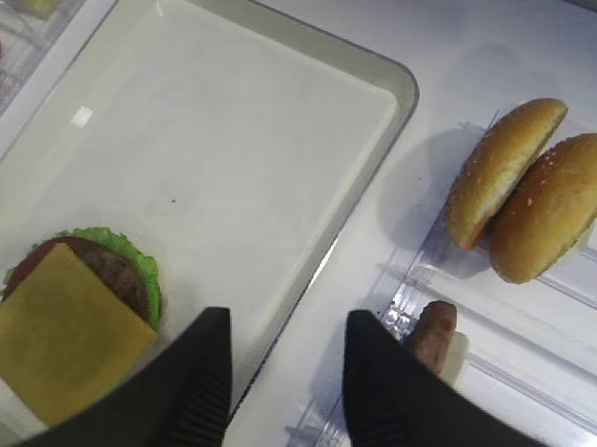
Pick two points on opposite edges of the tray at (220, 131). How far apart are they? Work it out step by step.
Physical span ≈ 24.4 cm
Edge pixels: (11, 149), (287, 314)
Span in the image = √((287 - 11)² + (314 - 149)²) = 322 px
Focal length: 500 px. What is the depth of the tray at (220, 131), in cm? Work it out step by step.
Depth = focal length × physical span / span in the image = 500 × 24.4 / 322 = 37.9 cm
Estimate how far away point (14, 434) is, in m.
0.352
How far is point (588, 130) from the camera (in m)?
0.349
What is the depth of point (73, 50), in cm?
43.3
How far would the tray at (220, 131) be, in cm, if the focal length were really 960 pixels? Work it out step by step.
Depth = focal length × physical span / span in the image = 960 × 24.4 / 322 = 72.7 cm
